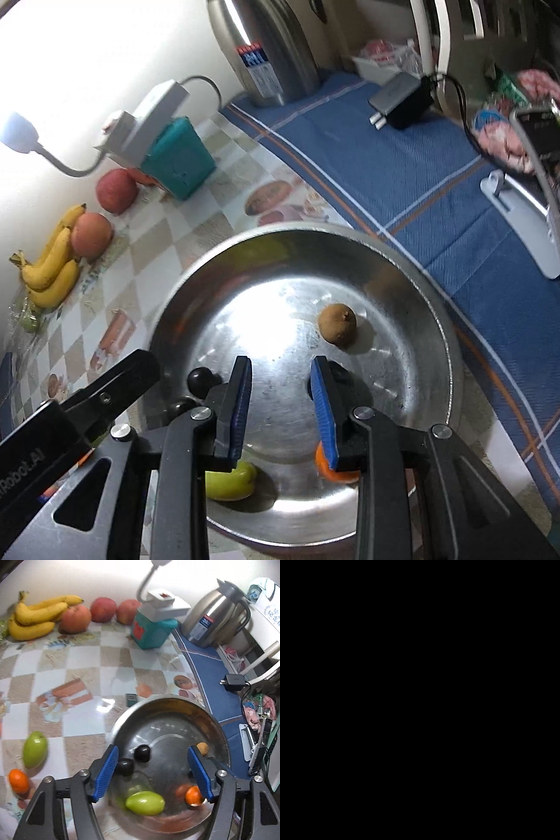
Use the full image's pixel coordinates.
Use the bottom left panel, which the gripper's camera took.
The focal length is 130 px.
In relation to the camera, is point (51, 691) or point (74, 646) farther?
point (74, 646)

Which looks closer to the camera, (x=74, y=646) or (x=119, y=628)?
(x=74, y=646)

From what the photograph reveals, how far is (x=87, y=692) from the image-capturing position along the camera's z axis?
0.21m

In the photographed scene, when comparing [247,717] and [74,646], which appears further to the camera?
[247,717]

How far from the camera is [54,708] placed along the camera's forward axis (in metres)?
0.18

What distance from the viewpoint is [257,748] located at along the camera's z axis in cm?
22.3

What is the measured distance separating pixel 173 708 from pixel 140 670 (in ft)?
0.34

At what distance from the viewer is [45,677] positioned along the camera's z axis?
7.68 inches

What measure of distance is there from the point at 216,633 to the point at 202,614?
0.292 ft

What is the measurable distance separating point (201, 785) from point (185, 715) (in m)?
0.18

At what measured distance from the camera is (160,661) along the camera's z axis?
0.976ft

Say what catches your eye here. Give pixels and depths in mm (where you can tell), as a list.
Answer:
- charger (234, 682): 318 mm
- green fruit (145, 802): 129 mm
- brown fruit (202, 748)
- steel kettle (216, 618): 308 mm
- teal box (151, 631): 254 mm
- steel bowl (170, 700): 217 mm

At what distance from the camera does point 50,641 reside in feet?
0.76

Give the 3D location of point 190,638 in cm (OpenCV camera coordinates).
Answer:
(16.6, -21.5, 39.4)

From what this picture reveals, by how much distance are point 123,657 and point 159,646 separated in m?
0.11

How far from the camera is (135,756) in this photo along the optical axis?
0.582 ft

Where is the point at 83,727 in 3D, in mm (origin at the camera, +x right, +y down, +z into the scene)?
(-86, 39, 184)

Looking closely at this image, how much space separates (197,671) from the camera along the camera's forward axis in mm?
330
